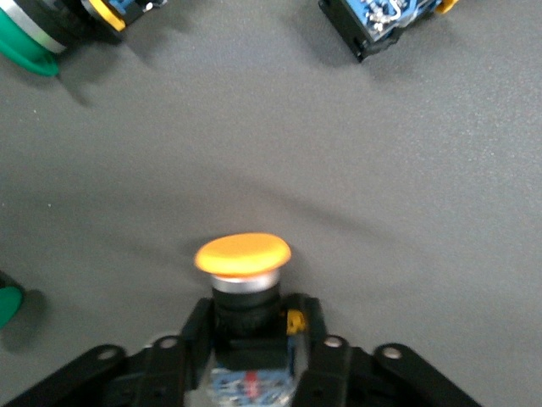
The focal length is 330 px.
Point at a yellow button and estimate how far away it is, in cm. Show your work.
Pixel: (246, 254)
Edges: (196, 255), (290, 255)
Size in the image = 290 - 196 = 94 px
Actual size ≈ 4.1 cm
Depth = focal length * actual size / size in the image = 330 * 4.1 / 94 = 14.4 cm
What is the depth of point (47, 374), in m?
0.176
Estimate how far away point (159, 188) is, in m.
0.159
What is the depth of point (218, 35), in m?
0.148
